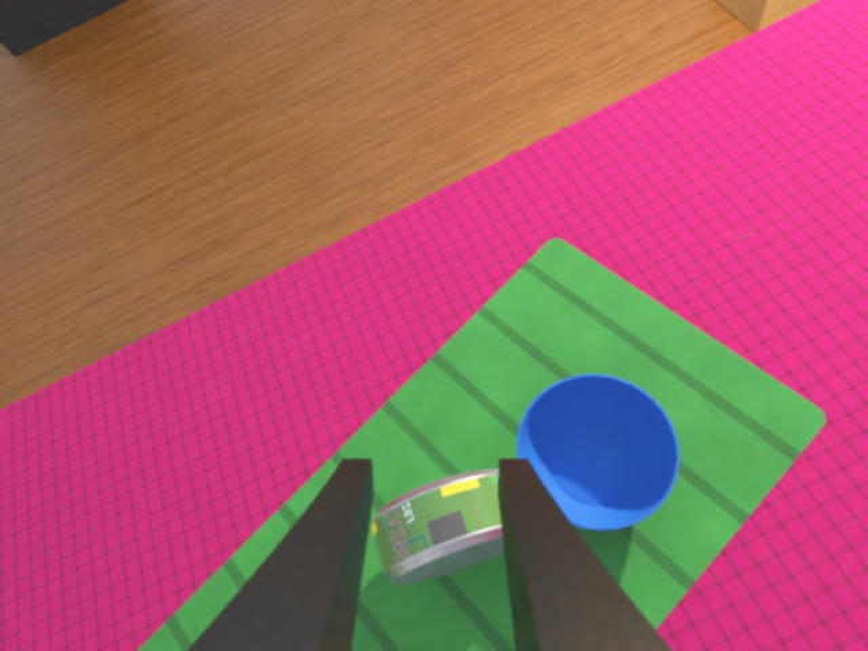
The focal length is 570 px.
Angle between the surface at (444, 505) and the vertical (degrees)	82
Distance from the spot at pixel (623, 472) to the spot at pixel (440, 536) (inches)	5
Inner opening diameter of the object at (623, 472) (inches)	3
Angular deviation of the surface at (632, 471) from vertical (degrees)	89
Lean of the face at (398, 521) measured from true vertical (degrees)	62
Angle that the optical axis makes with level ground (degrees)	61
